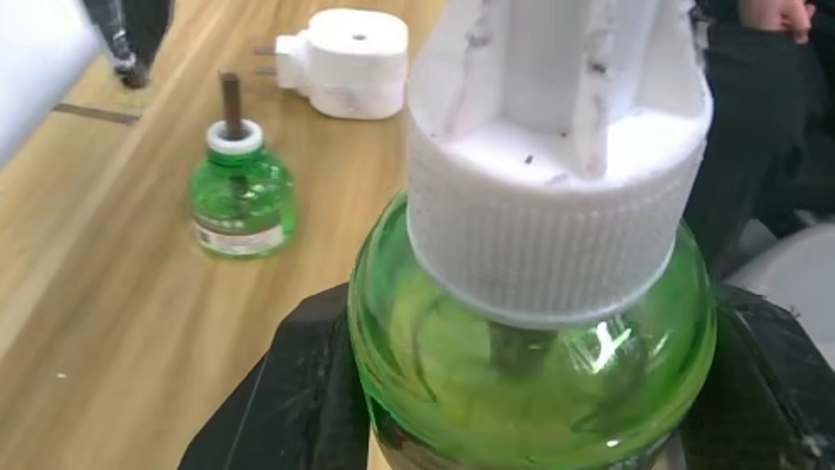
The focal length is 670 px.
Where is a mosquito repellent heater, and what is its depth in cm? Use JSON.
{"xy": [344, 61], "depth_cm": 33.5}
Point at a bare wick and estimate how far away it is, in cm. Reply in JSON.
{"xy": [231, 103], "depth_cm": 25.1}
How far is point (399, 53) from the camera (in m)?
0.34
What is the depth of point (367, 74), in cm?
34.0
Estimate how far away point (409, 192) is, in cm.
6.3
